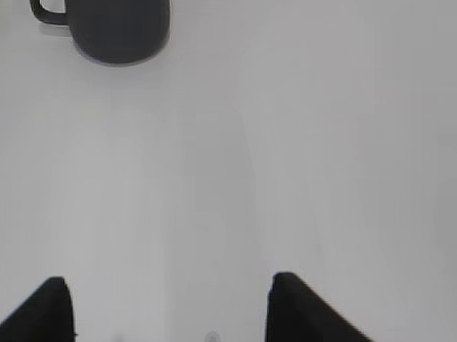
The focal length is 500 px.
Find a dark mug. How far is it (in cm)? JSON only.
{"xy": [118, 20], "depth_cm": 39.1}
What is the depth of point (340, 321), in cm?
9.6
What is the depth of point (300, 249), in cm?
32.5
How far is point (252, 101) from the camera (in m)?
0.401
